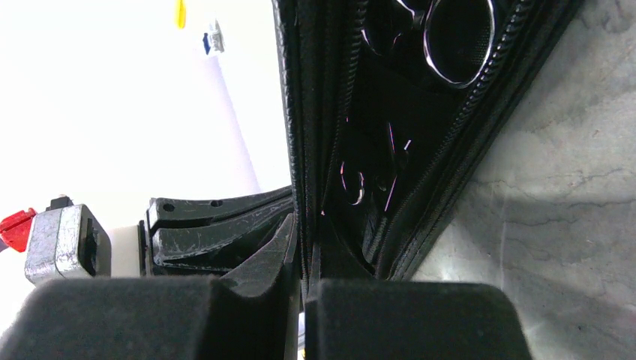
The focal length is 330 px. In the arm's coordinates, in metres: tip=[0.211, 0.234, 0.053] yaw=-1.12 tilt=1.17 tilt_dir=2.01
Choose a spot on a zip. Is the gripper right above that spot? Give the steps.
Zip: pixel (497, 54)
Spot straight below the gripper: (390, 191)
Error right in the picture: about 0.029 m
Error up in the picture: about 0.087 m
Picture right, in the arm's axes = (cos(yaw), sin(yaw)) = (cos(-1.12), sin(-1.12)) = (0.436, -0.900)
Picture up, in the arm's axes = (-sin(yaw), cos(yaw)) = (0.900, 0.436)
Move = error right * picture right + error up * picture up = 0.029 * (0.436, -0.900) + 0.087 * (0.900, 0.436) = (0.091, 0.012) m
New position = tip + move = (0.211, 0.234) + (0.091, 0.012) = (0.302, 0.246) m
Distance to move = sqrt(0.091^2 + 0.012^2) = 0.092 m
Lined up (within 0.02 m)? 0.092 >= 0.02, so no
